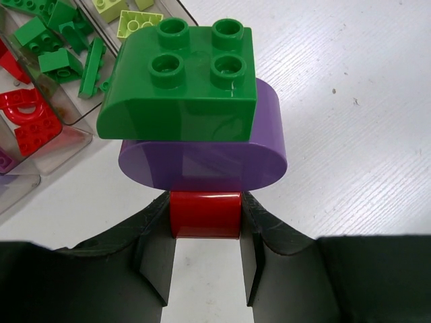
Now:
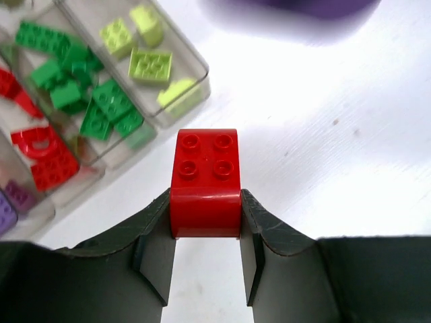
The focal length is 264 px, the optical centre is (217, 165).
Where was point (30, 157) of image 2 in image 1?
[14, 121]
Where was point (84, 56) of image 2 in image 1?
[72, 15]
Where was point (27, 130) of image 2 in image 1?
[11, 92]
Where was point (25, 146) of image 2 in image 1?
[10, 109]
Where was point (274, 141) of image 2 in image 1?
hidden
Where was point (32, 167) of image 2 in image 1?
[16, 131]
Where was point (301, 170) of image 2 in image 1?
[297, 140]
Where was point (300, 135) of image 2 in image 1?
[296, 104]
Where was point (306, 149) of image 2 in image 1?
[302, 119]
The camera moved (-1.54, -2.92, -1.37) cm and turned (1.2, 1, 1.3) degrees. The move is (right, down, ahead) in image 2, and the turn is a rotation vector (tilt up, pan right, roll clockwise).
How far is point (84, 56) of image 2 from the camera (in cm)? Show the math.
Same point in image 1: (72, 15)
Lens distortion: small
Without the rotation = (72, 15) rotated by (-1.2, -1, -1.3) degrees = (64, 24)
Parallax in y = 24 - 56 = -32 px
Pixels from centre = 24 - 165 = -141 px
Depth = (focal length * move down - pixels from centre * move ahead) / parallax = (264 * (-2.92) - (-141) * (-1.37)) / (-32) = (-770.88 - 193.17) / (-32) = -964.05 / (-32) = 30.1 cm
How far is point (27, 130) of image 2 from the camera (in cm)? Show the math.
Same point in image 1: (11, 92)
Lens distortion: small
Without the rotation = (11, 92) rotated by (-1.2, -1, -1.3) degrees = (3, 102)
Parallax in y = 102 - 130 = -28 px
Pixels from centre = 102 - 165 = -63 px
Depth = (focal length * move down - pixels from centre * move ahead) / parallax = (264 * (-2.92) - (-63) * (-1.37)) / (-28) = (-770.88 - 86.31) / (-28) = -857.19 / (-28) = 30.6 cm
